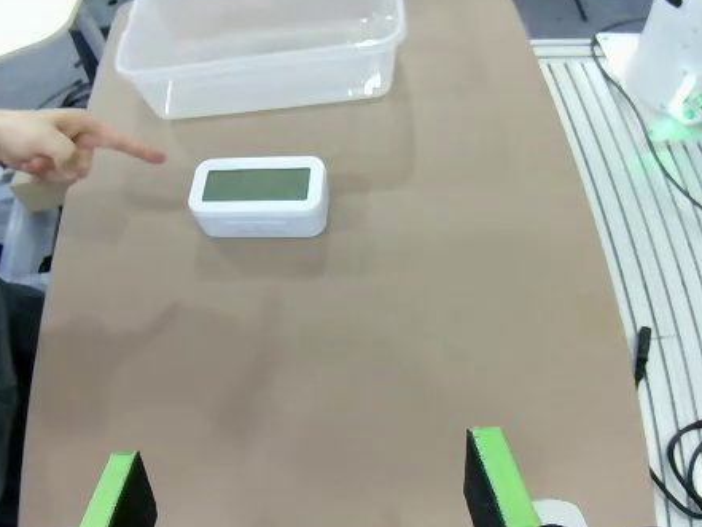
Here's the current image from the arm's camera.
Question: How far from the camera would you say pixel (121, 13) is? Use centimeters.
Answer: Estimated at 82.1 cm.

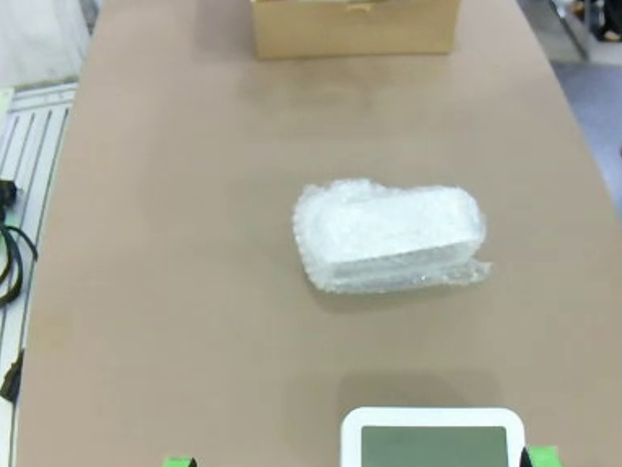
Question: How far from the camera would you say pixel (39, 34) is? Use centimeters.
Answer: Estimated at 180.3 cm.

